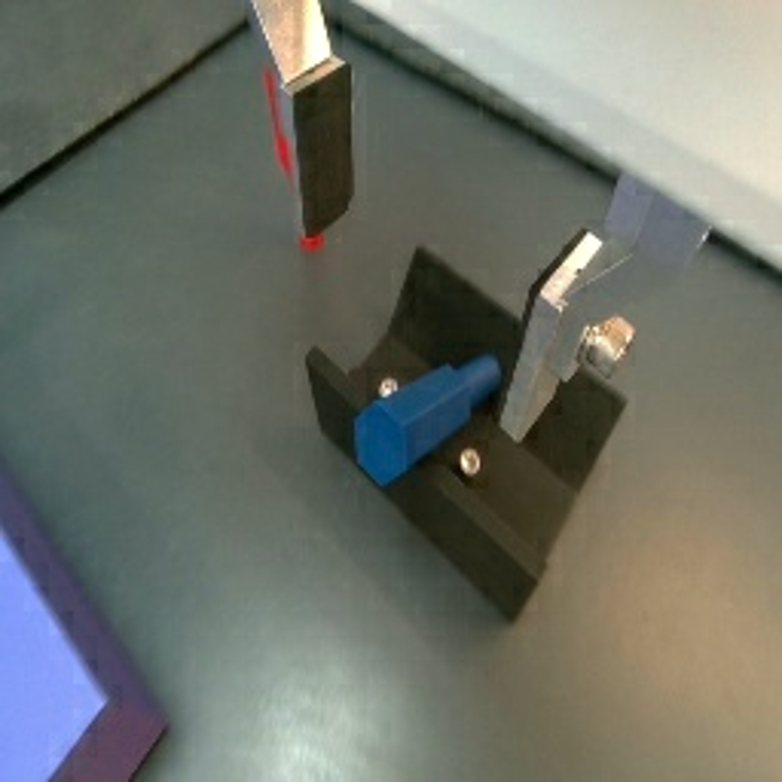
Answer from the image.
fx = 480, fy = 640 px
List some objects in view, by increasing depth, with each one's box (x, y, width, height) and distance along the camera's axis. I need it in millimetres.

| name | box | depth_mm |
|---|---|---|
| purple box | [0, 473, 165, 309] | 154 |
| blue plastic peg | [354, 354, 147, 132] | 159 |
| black holder tray | [305, 247, 321, 373] | 229 |

